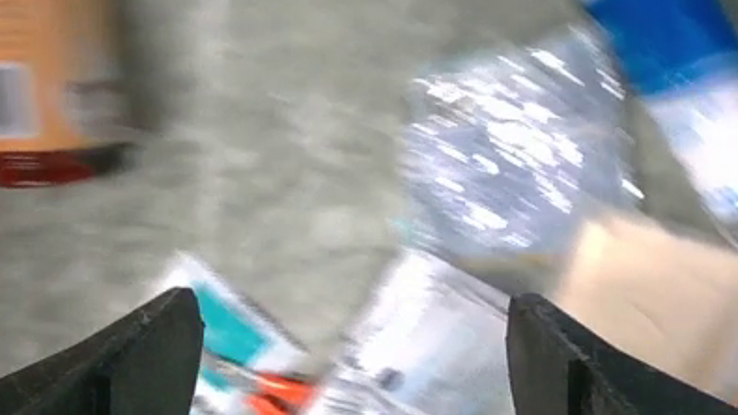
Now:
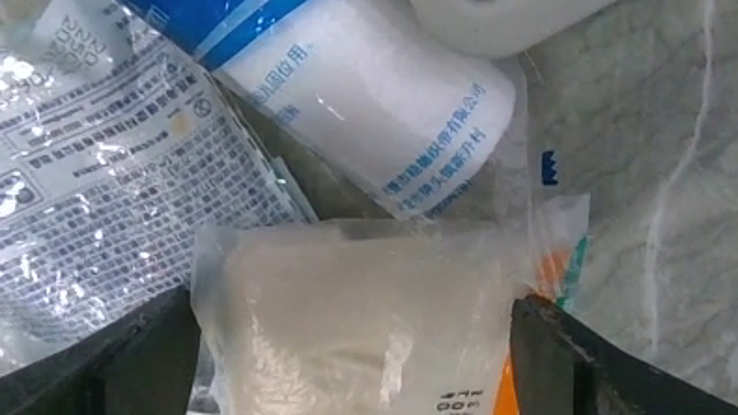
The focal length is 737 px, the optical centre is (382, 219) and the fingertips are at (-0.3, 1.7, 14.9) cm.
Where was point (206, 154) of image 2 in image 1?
[595, 148]
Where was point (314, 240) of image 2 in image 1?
[645, 227]
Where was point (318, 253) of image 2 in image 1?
[646, 236]
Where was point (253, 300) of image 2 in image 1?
[594, 257]
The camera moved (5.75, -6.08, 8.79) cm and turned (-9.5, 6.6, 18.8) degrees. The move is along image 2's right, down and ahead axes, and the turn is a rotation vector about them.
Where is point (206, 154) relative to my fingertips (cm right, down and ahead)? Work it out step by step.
In image 1: (595, 148)
Lens distortion: small
Without the rotation = (595, 148) rotated by (9.5, -6.6, -18.8) degrees = (459, -26)
Shift in x = 459 - 206 = 253 px
Pixels from centre = 459 - 382 = 77 px
Depth = (focal length · move right - pixels from centre · move ahead) / shift = (737 · 5.75 - 77 · 8.79) / 253 = (4237.75 - 676.83) / 253 = 3560.92 / 253 = 14.1 cm
Right of the camera = (x - centre x) · depth / focal length = (206 - 382) · 14.1 / 737 = -3.4 cm
Down from the camera = (y - centre y) · depth / focal length = (154 - 219) · 14.1 / 737 = -1.2 cm
From the fingertips = (right, down, depth) - fingertips = (-3.4, -1.2, 14.1) - (-0.3, 1.7, 14.9) = (-3.1, -2.9, -0.8) cm
Would closing now pinch that exact spot? no
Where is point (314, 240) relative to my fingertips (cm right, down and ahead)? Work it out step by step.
In image 1: (645, 227)
Lens distortion: small
Without the rotation = (645, 227) rotated by (9.5, -6.6, -18.8) degrees = (527, 37)
Shift in x = 527 - 314 = 213 px
Pixels from centre = 527 - 382 = 145 px
Depth = (focal length · move right - pixels from centre · move ahead) / shift = (737 · 5.75 - 145 · 8.79) / 213 = (4237.75 - 1274.55) / 213 = 2963.2 / 213 = 13.9 cm
Right of the camera = (x - centre x) · depth / focal length = (314 - 382) · 13.9 / 737 = -1.3 cm
Down from the camera = (y - centre y) · depth / focal length = (240 - 219) · 13.9 / 737 = 0.4 cm
From the fingertips = (right, down, depth) - fingertips = (-1.3, 0.4, 13.9) - (-0.3, 1.7, 14.9) = (-1.0, -1.3, -1.0) cm
Would closing now pinch that exact spot? maybe
